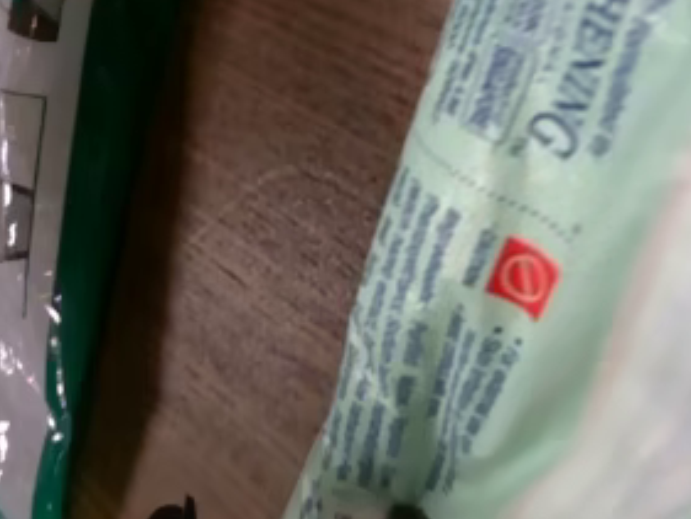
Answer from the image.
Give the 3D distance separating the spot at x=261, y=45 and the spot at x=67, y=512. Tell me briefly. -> Roughly 0.113 meters in a straight line.
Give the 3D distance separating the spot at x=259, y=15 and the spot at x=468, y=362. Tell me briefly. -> Roughly 0.056 meters in a straight line.
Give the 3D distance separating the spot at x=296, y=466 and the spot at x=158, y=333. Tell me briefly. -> Roughly 0.035 meters in a straight line.
